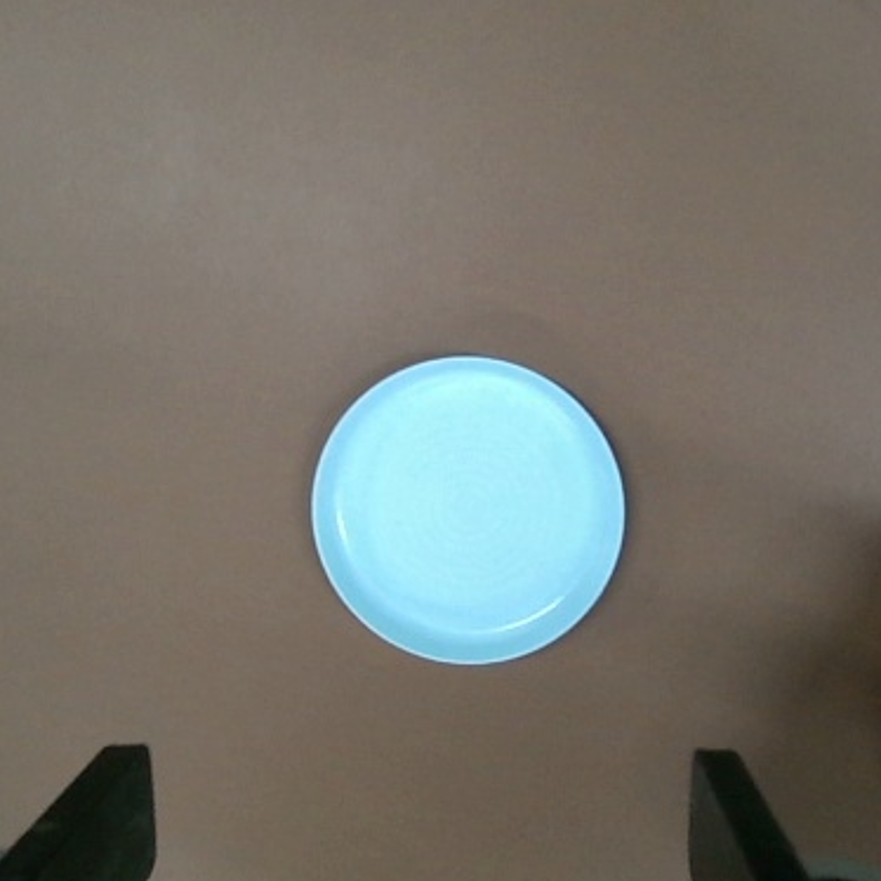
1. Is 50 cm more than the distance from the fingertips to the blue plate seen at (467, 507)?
Yes
